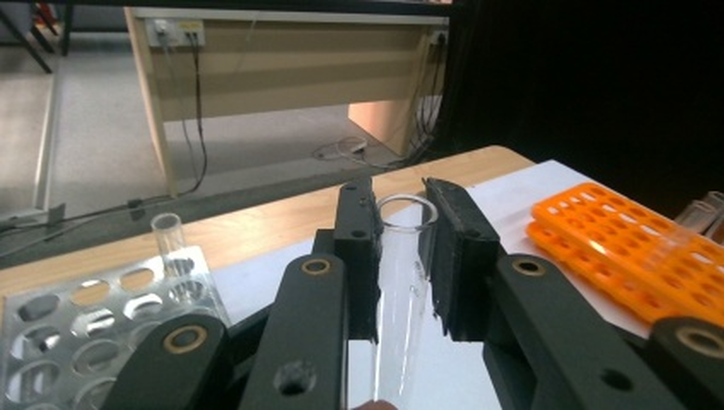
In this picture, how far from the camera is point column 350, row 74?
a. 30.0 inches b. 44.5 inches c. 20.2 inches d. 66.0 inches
d.
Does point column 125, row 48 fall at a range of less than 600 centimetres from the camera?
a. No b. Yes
b.
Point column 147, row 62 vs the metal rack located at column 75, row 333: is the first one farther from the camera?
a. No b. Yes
b.
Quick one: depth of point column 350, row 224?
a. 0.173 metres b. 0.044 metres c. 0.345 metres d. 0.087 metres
d.
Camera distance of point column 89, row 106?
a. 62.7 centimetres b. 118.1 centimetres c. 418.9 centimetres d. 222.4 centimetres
d.
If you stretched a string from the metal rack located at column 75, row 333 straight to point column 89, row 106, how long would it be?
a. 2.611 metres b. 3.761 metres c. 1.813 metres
a.
